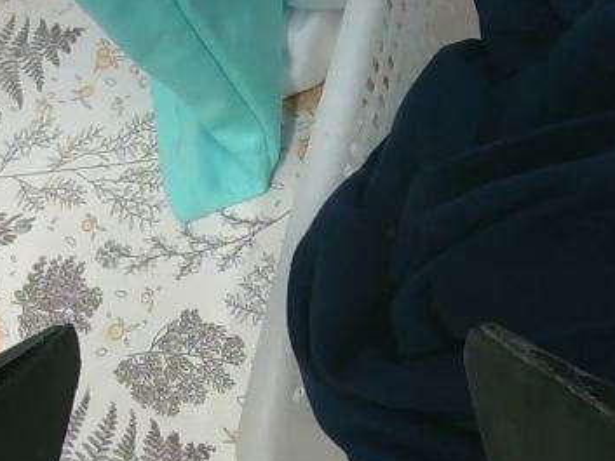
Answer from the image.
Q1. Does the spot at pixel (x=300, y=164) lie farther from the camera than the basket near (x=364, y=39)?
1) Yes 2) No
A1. 1)

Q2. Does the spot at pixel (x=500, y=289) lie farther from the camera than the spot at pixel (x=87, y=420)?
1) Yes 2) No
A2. 2)

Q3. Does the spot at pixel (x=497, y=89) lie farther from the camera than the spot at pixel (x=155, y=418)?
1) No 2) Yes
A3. 1)

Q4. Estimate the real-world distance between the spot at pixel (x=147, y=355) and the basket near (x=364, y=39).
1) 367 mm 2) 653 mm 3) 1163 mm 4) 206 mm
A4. 4)

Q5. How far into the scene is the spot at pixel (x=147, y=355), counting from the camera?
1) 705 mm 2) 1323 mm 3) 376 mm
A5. 3)

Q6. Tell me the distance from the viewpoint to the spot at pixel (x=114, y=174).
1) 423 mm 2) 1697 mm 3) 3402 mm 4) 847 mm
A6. 1)

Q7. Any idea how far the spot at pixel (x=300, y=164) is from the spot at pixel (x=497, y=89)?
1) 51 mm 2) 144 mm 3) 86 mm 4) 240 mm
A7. 2)

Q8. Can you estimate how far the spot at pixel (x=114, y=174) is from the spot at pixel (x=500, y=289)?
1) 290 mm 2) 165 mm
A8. 1)

